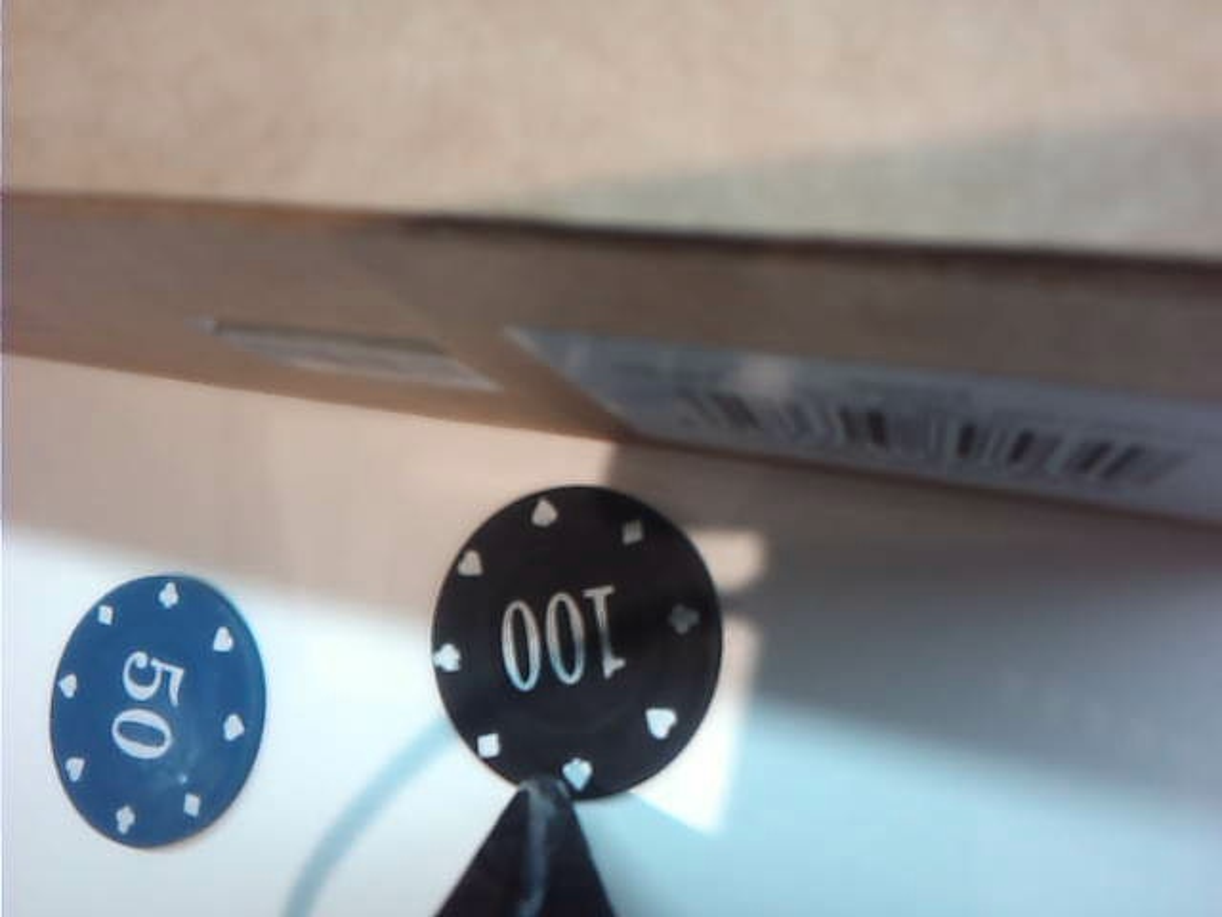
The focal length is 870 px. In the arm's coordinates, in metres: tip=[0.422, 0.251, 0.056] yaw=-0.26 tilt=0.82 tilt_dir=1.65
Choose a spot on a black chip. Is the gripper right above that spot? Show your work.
Black chip: at (579, 616)
Where the gripper would land: (582, 778)
Offset right in the picture ≈ -0.001 m
Offset up in the picture ≈ 0.019 m
Picture right, in the arm's axes = (cos(yaw), sin(yaw)) = (cos(-0.26), sin(-0.26)) = (0.966, -0.257)
Picture up, in the arm's axes = (-sin(yaw), cos(yaw)) = (0.257, 0.966)
Move = offset right × picture right + offset up × picture up = -0.001 × (0.966, -0.257) + 0.019 × (0.257, 0.966) = (0.004, 0.019) m
Target = tip + move = (0.422, 0.251) + (0.004, 0.019) = (0.426, 0.270) m
Length of the move = √(0.004² + 0.019²) = 0.019 m
Lined up (within 0.02 m)? 0.019 < 0.02, so yes
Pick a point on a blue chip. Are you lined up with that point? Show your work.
Blue chip: at (159, 696)
Where the gripper would land: (582, 778)
Offset right in the picture ≈ -0.066 m
Offset up in the picture ≈ 0.007 m
Picture right, in the arm's axes = (cos(yaw), sin(yaw)) = (cos(-0.26), sin(-0.26)) = (0.966, -0.257)
Picture up, in the arm's axes = (-sin(yaw), cos(yaw)) = (0.257, 0.966)
Move = offset right × picture right + offset up × picture up = -0.066 × (0.966, -0.257) + 0.007 × (0.257, 0.966) = (-0.062, 0.024) m
Target = tip + move = (0.422, 0.251) + (-0.062, 0.024) = (0.360, 0.275) m
Length of the move = √((-0.062)² + 0.024²) = 0.066 m
Lined up (within 0.02 m)? 0.066 ≥ 0.02, so no
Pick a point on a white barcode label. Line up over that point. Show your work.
White barcode label: at (957, 428)
Where the gripper would land: (582, 778)
Offset right in the picture ≈ 0.045 m
Offset up in the picture ≈ 0.034 m
Picture right, in the arm's axes = (cos(yaw), sin(yaw)) = (cos(-0.26), sin(-0.26)) = (0.966, -0.257)
Picture up, in the arm's axes = (-sin(yaw), cos(yaw)) = (0.257, 0.966)
Move = offset right × picture right + offset up × picture up = 0.045 × (0.966, -0.257) + 0.034 × (0.257, 0.966) = (0.052, 0.021) m
Target = tip + move = (0.422, 0.251) + (0.052, 0.021) = (0.474, 0.272) m
Length of the move = √(0.052² + 0.021²) = 0.056 m
Lined up to begin with (within 0.02 m)? 0.056 ≥ 0.02, so no
